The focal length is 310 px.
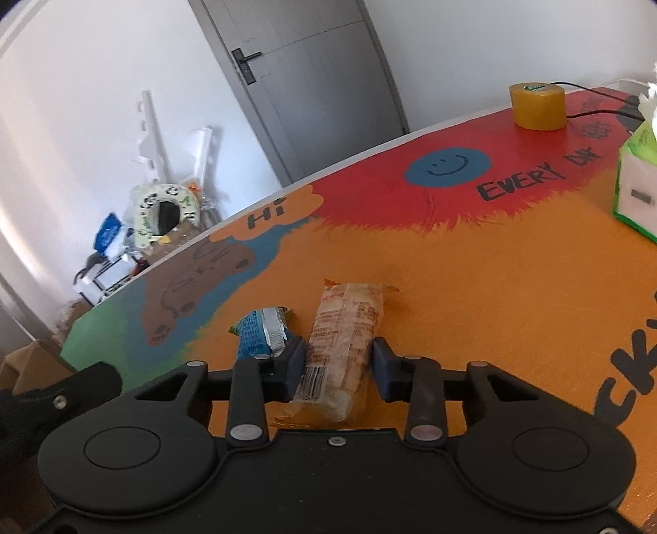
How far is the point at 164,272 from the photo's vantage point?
375 mm

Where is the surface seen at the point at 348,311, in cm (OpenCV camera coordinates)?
(0.5, 1.9, 14.7)

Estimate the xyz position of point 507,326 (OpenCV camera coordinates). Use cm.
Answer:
(9.5, 3.1, 15.1)

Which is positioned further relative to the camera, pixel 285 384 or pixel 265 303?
pixel 265 303

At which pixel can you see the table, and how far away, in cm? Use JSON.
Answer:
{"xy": [492, 287], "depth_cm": 17.4}

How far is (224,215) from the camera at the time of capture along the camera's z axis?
5.956 feet

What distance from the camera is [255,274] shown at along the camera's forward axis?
28.1 cm

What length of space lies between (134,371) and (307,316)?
0.194m

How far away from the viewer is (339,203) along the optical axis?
0.321 metres

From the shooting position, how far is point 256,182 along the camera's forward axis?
1.754 metres

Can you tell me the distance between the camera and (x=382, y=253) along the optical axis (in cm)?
23.6

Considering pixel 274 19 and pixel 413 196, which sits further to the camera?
pixel 274 19

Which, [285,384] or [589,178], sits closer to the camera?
[285,384]

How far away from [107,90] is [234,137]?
88.5 centimetres

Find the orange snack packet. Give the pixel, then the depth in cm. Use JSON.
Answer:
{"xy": [349, 328], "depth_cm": 13.8}

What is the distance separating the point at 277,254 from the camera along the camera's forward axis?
0.963 ft

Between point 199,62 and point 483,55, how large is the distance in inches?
55.01

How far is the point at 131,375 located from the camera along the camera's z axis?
0.240 m

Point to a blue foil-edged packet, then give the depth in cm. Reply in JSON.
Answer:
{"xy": [263, 333], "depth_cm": 17.9}

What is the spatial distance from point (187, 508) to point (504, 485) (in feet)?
0.175
